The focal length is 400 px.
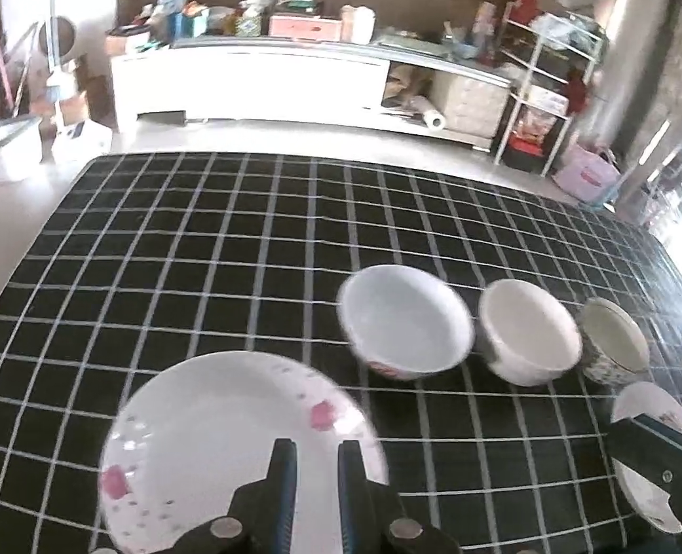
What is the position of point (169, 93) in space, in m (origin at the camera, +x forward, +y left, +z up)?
(1.514, 0.721, 0.835)

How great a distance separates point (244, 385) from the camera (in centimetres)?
29.1

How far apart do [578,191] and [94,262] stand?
211.1 centimetres

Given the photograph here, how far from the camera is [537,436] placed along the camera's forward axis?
32.8 centimetres

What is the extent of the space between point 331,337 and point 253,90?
5.001ft

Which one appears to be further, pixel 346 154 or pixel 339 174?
pixel 346 154

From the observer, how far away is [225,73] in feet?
4.895

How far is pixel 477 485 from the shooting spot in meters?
0.286

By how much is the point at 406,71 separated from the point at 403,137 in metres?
0.365

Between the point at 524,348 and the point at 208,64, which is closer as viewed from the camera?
the point at 524,348

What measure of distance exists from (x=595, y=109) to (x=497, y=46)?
586mm

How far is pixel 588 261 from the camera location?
1.873 ft

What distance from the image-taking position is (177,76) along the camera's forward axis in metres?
1.462

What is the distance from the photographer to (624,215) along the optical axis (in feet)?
6.263

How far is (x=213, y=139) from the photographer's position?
1547 millimetres

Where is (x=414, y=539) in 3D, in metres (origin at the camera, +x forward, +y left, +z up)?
(0.066, -0.015, -0.051)

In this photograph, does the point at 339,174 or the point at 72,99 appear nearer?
the point at 339,174

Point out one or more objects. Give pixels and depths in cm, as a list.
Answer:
- small patterned bowl (614, 341): 37.9 cm
- white bowl (527, 331): 39.1 cm
- blue-white bowl (406, 331): 37.4 cm
- black checked table (213, 246): 43.8 cm
- long white cabinet (246, 82): 153.8 cm
